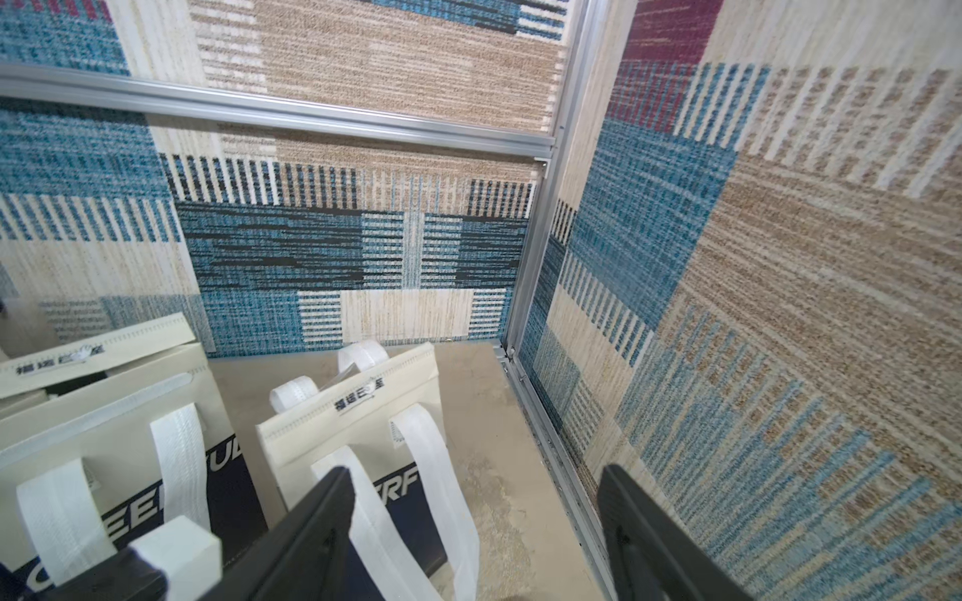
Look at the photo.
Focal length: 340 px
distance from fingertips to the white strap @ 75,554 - 0.287 meters
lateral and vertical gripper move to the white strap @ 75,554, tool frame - 0.247 meters to the left / 0.136 meters down
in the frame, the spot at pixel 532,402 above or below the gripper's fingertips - above
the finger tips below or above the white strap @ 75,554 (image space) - above
